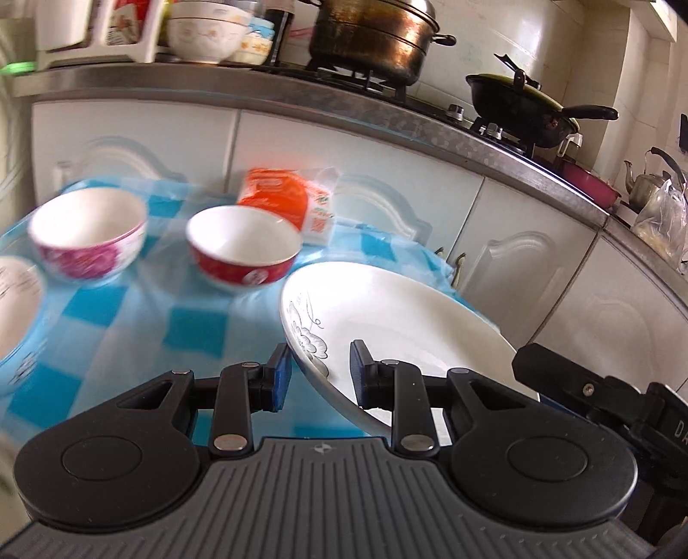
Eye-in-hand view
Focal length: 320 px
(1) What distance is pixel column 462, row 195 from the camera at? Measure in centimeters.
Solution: About 48.5 cm.
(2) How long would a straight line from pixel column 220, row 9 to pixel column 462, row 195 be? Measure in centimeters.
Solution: Roughly 46.2 cm in a straight line.
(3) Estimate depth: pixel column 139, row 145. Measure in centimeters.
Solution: 38.5 cm or so.
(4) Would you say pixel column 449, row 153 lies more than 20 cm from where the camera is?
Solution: Yep
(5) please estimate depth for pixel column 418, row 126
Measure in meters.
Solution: I'd estimate 0.393 m.
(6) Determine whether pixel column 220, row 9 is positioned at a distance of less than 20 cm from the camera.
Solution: Nope
